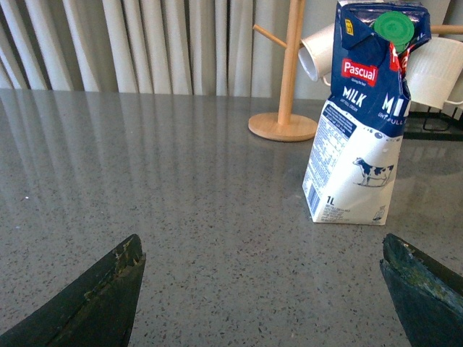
* **closer to TCP (the wooden mug tree located at 286,126/the green cap located at 393,24):** the green cap
